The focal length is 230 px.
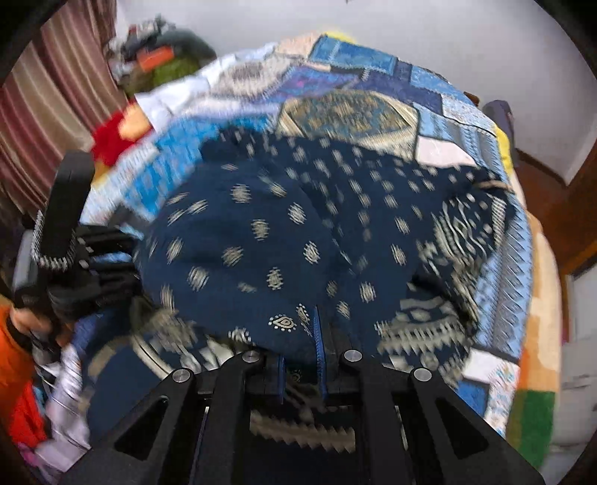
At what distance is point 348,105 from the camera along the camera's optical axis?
310mm

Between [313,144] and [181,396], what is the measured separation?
26.9cm

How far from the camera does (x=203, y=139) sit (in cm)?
40.6

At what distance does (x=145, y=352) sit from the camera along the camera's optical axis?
127mm

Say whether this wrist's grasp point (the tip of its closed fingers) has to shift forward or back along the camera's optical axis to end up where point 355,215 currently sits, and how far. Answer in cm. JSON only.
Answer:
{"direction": "forward", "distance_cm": 5.1}

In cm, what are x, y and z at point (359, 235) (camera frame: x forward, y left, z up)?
(17.2, -4.5, 1.2)

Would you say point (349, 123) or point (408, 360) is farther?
point (349, 123)

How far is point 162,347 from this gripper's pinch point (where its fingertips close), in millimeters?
102

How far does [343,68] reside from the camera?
0.483m

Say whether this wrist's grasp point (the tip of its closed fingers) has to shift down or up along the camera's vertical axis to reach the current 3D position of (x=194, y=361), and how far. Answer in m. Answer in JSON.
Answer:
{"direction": "down", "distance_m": 0.034}

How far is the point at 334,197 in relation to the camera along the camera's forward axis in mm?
202

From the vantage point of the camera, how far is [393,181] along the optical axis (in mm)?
197

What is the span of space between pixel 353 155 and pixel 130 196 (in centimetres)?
37.4

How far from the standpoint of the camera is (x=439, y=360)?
4.66 inches

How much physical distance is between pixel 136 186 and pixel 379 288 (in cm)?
42.0

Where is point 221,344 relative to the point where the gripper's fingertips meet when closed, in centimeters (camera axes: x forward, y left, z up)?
(0.0, 5.1, -2.2)

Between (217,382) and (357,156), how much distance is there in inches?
9.36

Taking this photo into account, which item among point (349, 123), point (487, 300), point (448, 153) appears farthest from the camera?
point (349, 123)

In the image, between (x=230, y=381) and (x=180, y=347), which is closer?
(x=230, y=381)

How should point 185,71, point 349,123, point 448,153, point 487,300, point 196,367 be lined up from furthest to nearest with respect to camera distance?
point 185,71, point 349,123, point 448,153, point 487,300, point 196,367

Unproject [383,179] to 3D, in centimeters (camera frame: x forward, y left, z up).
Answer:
(19.8, -7.8, 6.7)

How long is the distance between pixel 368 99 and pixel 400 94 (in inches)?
4.34

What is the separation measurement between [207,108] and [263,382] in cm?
58.3

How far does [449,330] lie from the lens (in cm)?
13.4

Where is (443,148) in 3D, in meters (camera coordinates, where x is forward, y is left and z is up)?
(0.254, -0.203, 0.146)

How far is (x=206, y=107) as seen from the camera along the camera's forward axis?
447 mm

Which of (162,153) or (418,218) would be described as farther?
(162,153)
